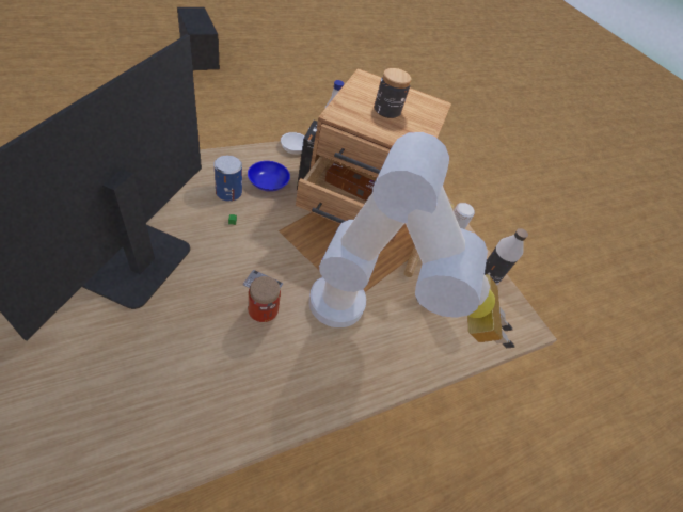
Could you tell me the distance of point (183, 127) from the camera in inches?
38.43

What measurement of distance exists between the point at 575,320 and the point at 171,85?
2.009m

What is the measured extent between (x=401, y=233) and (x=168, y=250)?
64.2 cm

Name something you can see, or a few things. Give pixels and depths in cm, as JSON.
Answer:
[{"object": "bowl", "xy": [268, 175], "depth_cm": 130.3}, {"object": "can", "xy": [228, 178], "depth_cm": 114.2}, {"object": "jar", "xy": [392, 93], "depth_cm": 102.1}]

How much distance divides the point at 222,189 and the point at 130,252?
32.1 cm

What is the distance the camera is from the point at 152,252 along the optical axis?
1012 mm

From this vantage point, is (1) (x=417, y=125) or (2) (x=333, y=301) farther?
(1) (x=417, y=125)

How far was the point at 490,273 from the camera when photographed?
3.806ft

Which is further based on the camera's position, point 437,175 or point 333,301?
point 333,301

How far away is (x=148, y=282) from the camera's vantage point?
99.4 cm

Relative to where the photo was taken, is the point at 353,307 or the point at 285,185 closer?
the point at 353,307

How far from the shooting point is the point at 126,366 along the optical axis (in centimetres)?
87.5

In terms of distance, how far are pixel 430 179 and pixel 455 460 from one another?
126.8cm

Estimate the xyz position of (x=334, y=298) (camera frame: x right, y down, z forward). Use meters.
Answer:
(-0.016, 0.096, 0.976)

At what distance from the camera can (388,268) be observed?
3.821 ft

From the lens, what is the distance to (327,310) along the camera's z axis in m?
1.003

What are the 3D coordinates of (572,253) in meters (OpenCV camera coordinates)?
(1.278, -0.015, 2.361)

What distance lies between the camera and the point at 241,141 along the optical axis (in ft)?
8.024
